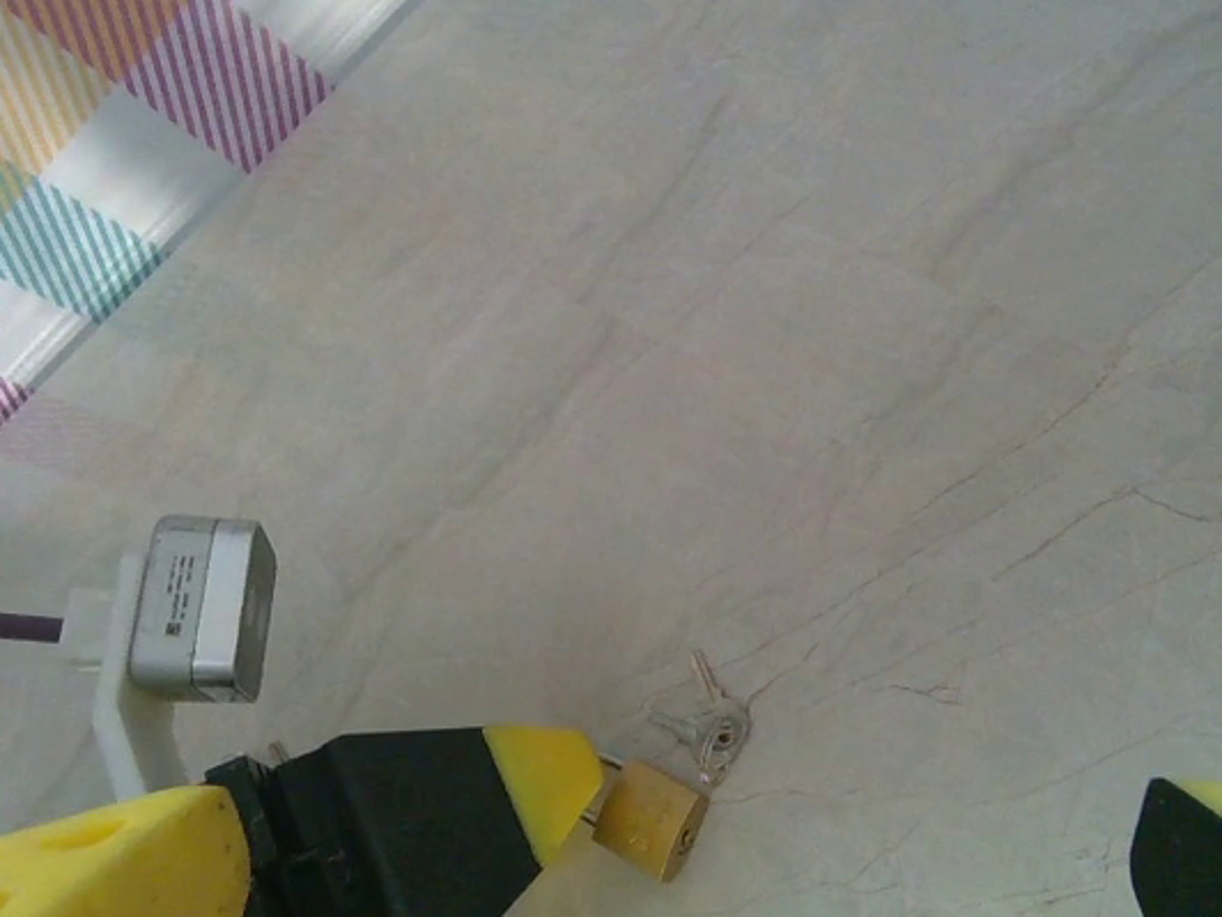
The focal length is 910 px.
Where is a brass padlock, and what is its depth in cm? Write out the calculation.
Location: (651, 814)
Endpoints: (627, 860), (672, 778)
Size in the image = sqrt((672 - 627)^2 + (860 - 778)^2) = 94 px
Real size: about 2.5 cm
Distance from the camera = focal length * real size / size in the image = 910 * 2.5 / 94 = 24.2 cm
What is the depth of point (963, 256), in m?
0.257
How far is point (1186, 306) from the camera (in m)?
0.218
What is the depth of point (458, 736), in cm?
20.9
